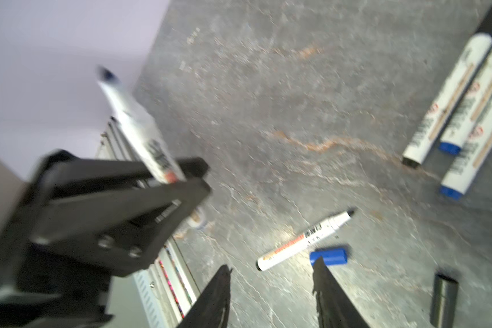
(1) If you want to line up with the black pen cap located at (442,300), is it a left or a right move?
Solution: right
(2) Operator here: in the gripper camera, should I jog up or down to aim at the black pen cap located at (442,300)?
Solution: down
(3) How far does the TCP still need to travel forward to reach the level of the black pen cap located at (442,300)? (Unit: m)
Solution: 0.021
